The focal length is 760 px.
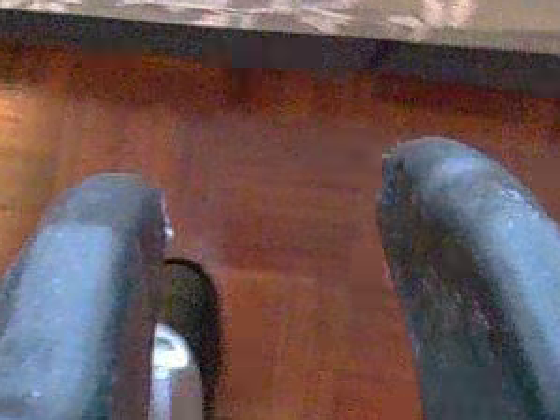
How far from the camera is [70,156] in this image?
65.0 centimetres

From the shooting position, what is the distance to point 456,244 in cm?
7.4

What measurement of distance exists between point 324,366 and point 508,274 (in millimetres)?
618

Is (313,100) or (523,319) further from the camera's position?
(313,100)

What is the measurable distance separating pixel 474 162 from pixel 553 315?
1.01 inches

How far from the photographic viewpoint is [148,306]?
0.252 ft

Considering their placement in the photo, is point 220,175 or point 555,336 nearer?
point 555,336

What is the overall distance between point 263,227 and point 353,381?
161 millimetres

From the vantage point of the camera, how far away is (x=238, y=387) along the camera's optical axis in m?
0.672

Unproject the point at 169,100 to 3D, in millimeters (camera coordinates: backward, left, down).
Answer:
(-650, 97, -93)

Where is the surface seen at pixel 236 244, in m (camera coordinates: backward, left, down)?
(-0.662, 0.040, 0.032)

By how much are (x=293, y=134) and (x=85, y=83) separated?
7.24 inches

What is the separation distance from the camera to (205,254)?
66.4 centimetres

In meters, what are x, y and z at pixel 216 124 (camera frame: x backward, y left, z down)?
(-0.653, 0.057, -0.072)

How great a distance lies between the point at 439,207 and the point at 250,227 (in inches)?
22.95

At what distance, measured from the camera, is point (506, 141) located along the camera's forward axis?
0.668 meters

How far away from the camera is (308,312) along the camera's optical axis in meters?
0.666

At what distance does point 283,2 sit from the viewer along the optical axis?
1.283 ft

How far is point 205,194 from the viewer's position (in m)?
0.658
